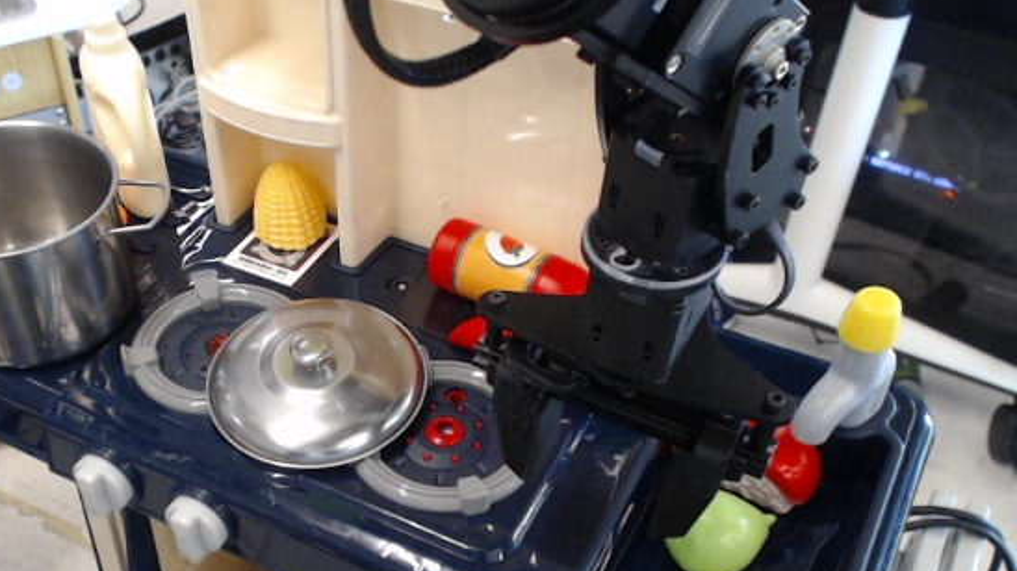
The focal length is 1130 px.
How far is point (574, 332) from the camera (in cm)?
35.3
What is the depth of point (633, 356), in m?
0.334
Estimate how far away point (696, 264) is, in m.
0.307
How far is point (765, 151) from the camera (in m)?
0.282
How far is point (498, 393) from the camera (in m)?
0.371
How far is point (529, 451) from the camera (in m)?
0.397
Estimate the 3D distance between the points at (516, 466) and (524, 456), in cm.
0.5
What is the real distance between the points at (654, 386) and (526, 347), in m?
0.046
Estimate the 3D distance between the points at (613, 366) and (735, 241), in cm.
5.9
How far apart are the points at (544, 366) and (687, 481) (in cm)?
5.8
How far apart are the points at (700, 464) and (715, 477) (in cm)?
0.6
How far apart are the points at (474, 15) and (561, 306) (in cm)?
16.0
